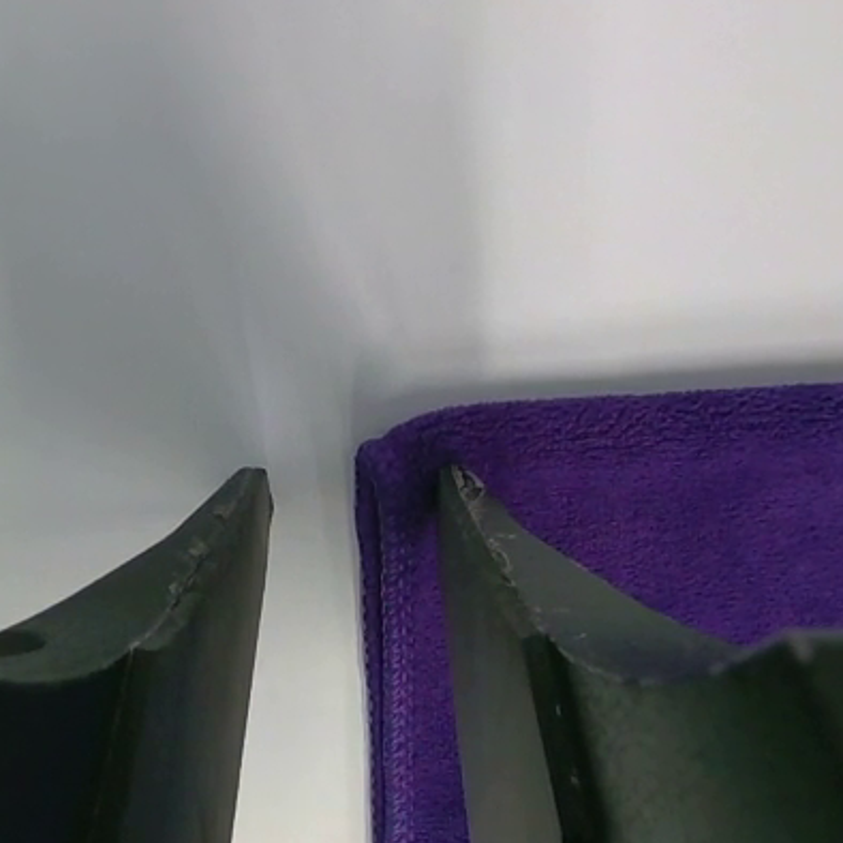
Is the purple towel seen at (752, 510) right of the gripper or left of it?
Right.
